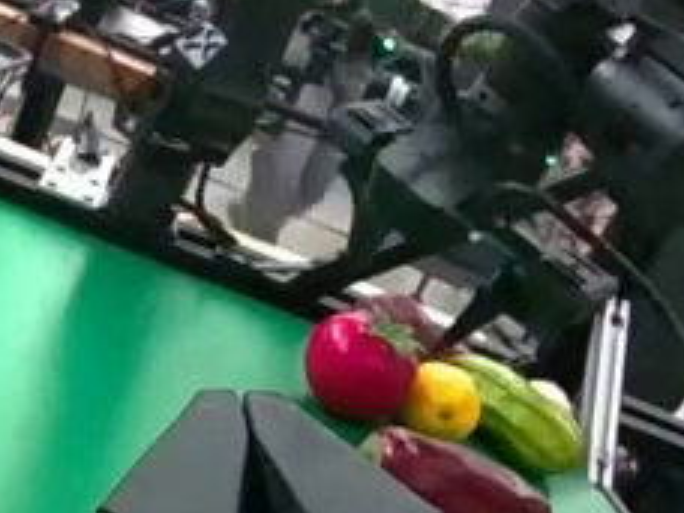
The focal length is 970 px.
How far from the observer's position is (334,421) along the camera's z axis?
613mm

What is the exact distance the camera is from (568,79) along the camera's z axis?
1.660ft

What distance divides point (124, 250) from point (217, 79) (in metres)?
0.146

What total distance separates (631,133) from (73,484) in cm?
29.3

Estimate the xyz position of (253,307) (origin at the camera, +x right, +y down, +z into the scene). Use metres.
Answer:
(-0.070, 0.039, 0.738)

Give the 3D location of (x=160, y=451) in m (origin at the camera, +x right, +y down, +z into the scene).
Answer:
(-0.016, 0.017, 0.085)

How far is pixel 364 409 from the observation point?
2.023 feet

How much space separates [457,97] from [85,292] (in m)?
0.262

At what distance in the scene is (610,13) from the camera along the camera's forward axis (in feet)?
1.581

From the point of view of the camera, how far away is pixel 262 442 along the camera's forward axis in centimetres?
9.0

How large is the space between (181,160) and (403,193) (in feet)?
0.852

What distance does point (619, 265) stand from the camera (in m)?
0.550

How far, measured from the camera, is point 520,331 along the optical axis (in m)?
0.864

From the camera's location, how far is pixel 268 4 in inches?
27.09

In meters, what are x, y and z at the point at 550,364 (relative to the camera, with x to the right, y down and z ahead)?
(0.162, 0.088, 0.824)

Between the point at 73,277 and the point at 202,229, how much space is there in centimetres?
16.7

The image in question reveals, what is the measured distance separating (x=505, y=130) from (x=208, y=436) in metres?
0.447

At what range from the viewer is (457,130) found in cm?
53.6
